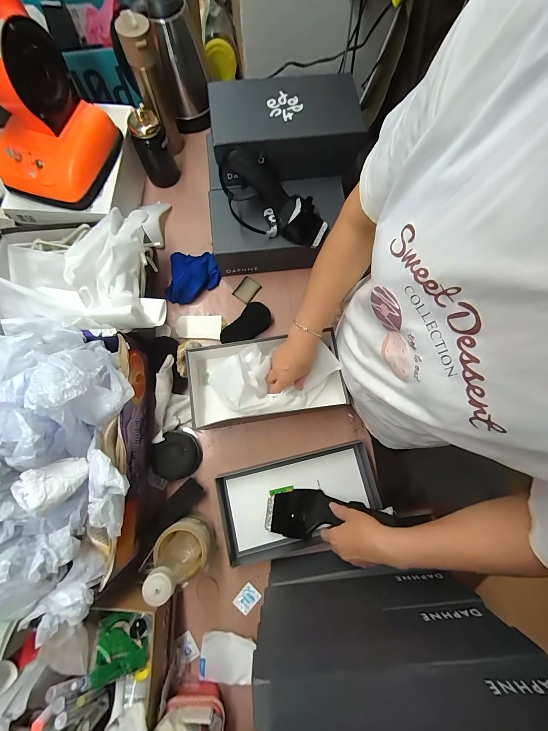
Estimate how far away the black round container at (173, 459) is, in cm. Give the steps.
Opposite edges: (176, 430), (176, 481)
Physical size ~ 10.3 cm
Apparent size = 481 - 430 = 51 px
Focal length ~ 280 px
Depth = focal length * physical size / apparent size = 280 * 10.3 / 51 = 56.5 cm
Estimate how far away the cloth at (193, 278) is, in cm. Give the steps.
Opposite edges: (171, 278), (221, 278)
Physical size ~ 11.6 cm
Apparent size = 221 - 171 = 50 px
Depth = focal length * physical size / apparent size = 280 * 11.6 / 50 = 65.0 cm
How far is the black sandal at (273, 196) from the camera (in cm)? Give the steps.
Opposite edges: (222, 160), (323, 239)
Physical size ~ 26.2 cm
Apparent size = sqrt((323 - 222)**2 + (239 - 160)**2) = 128 px
Depth = focal length * physical size / apparent size = 280 * 26.2 / 128 = 57.3 cm
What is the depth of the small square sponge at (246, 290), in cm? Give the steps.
Opposite edges: (255, 280), (239, 300)
Physical size ~ 6.1 cm
Apparent size = sqrt((255 - 239)**2 + (300 - 280)**2) = 26 px
Depth = focal length * physical size / apparent size = 280 * 6.1 / 26 = 65.7 cm
